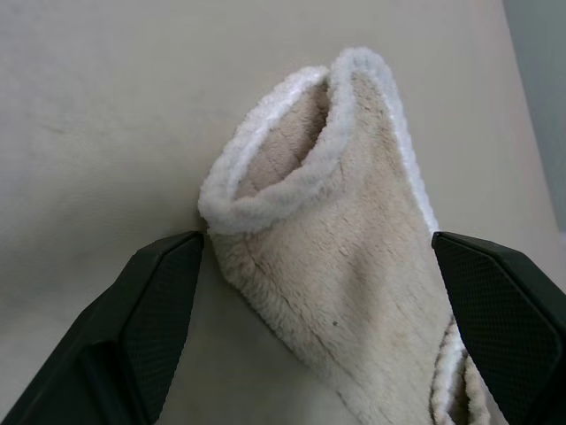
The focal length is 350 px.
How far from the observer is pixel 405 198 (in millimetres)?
164

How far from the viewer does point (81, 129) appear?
84 mm

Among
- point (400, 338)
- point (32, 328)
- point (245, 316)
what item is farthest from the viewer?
point (400, 338)

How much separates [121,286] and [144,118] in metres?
0.048

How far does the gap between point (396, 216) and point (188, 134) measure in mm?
100

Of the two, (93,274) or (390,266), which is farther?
(390,266)

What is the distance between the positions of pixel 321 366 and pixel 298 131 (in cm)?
7.8

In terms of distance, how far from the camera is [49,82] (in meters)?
0.081

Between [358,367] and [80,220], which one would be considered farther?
[358,367]

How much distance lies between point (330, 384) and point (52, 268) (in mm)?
94

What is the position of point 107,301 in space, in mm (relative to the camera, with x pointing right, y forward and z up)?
(-32, 64, -16)

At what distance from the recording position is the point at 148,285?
6.6 centimetres

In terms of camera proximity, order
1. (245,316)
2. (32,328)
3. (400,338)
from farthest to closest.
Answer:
(400,338), (245,316), (32,328)

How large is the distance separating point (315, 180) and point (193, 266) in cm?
3.9

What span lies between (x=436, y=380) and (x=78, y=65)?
0.189m

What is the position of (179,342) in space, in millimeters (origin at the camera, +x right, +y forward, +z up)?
(-24, 81, -30)

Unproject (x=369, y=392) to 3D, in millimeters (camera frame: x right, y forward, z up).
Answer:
(32, 128, -66)

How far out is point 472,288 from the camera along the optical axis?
83 millimetres

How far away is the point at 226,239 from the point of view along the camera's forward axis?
9.6cm

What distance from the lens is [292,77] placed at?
0.119 metres

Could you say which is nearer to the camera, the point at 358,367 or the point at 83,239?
the point at 83,239

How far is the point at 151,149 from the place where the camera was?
9.4 cm

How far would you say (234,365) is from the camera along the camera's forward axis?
98mm
